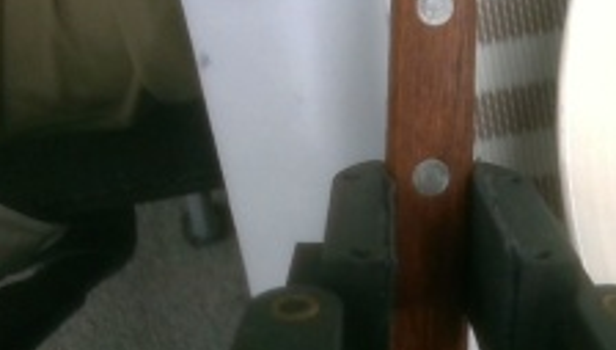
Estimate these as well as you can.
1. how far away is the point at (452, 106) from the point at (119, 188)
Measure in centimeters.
26.8 cm
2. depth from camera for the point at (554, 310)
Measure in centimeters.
7.1 cm
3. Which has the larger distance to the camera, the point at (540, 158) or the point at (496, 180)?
The point at (540, 158)
